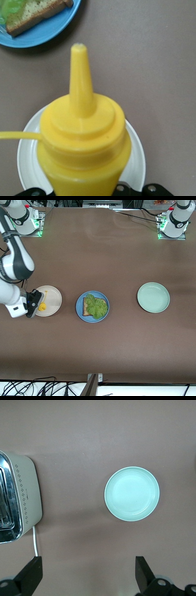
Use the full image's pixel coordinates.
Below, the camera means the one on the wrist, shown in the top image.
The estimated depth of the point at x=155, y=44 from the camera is 28.4 cm.
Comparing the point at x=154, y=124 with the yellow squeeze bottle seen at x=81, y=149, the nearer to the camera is the yellow squeeze bottle seen at x=81, y=149.
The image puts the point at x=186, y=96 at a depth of 27.4 cm.
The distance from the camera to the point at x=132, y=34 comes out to 29.1 cm.
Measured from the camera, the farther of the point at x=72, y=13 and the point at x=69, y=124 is the point at x=72, y=13.
